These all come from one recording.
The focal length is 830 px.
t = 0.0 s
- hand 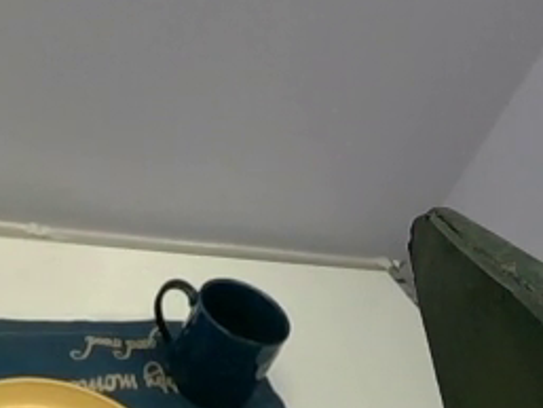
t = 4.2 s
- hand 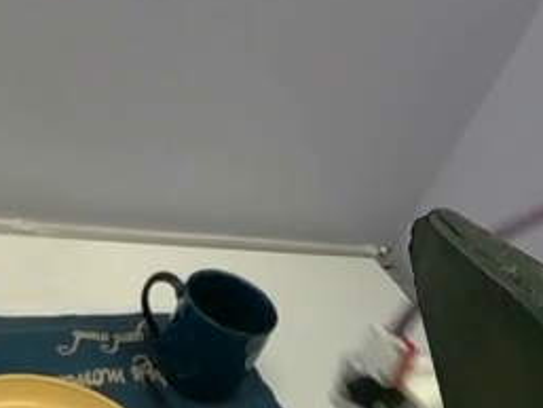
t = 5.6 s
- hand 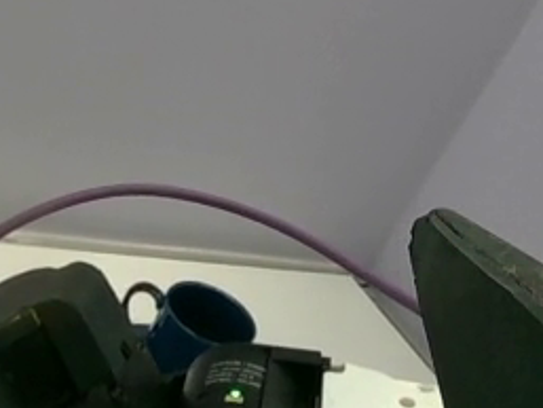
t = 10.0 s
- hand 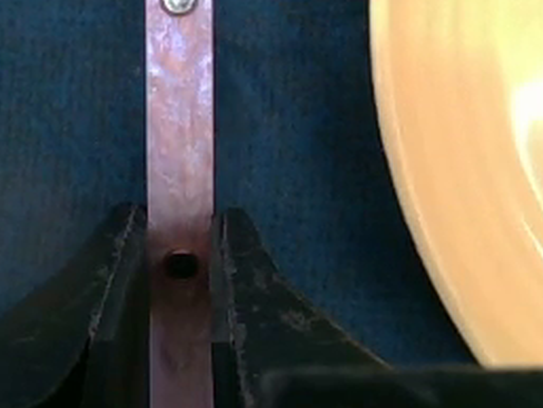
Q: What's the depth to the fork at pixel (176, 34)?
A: Approximately 5.6 inches.
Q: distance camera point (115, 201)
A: Somewhere near 6.2 inches.
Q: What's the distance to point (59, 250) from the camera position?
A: Its depth is about 6.2 inches.
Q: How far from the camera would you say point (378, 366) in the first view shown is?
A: About 36.6 inches from the camera.
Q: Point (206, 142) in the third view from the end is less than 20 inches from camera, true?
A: nope
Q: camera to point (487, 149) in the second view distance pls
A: Its depth is about 42.8 inches.
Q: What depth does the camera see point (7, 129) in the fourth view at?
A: It's 6.1 inches away.
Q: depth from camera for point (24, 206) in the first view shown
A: Point (24, 206) in the first view shown sits about 33.4 inches away.
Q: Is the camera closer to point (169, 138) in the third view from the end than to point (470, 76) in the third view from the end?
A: yep
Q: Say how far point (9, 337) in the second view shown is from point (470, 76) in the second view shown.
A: My estimate is 25.7 inches.
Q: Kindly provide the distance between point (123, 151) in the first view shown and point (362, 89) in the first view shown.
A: I get 11.3 inches.
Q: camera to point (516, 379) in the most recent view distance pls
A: Point (516, 379) in the most recent view sits about 1.4 inches away.
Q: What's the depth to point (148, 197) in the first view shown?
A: Approximately 36.1 inches.
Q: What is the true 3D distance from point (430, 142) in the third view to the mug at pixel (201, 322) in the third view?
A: Around 18.4 inches.
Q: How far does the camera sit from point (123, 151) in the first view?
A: It's roughly 33.9 inches from the lens.
